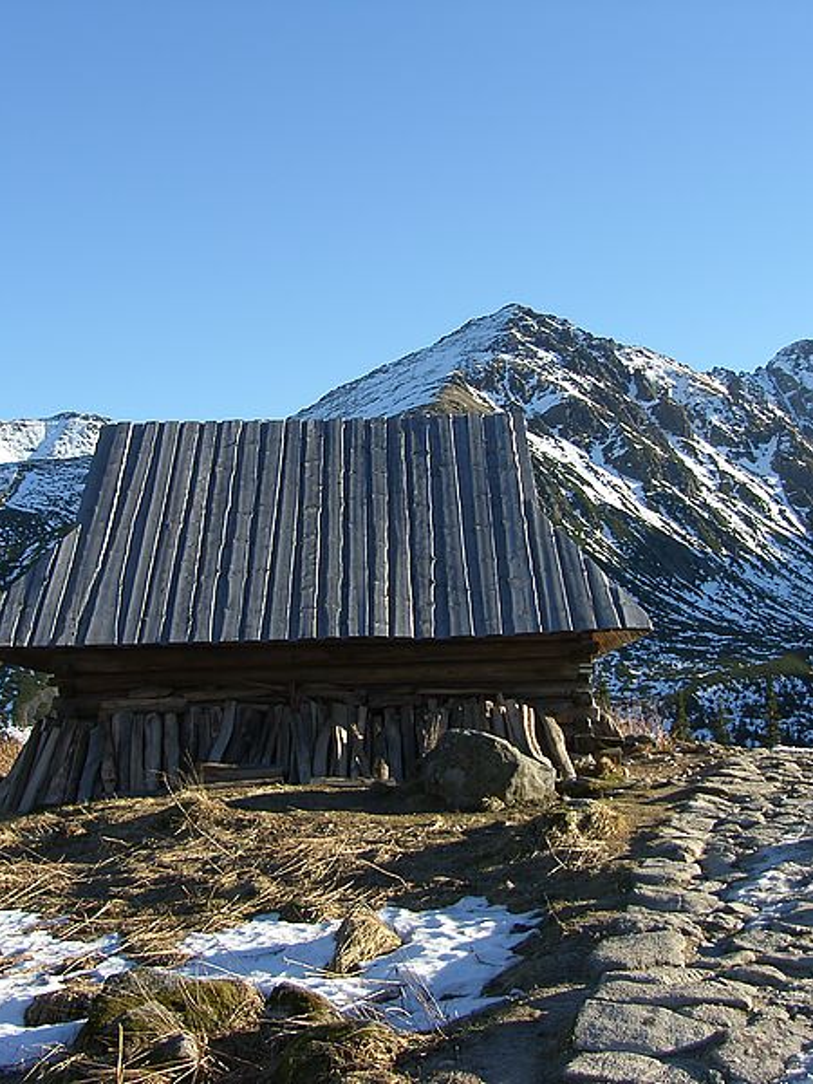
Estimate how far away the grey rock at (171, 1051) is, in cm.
491.0
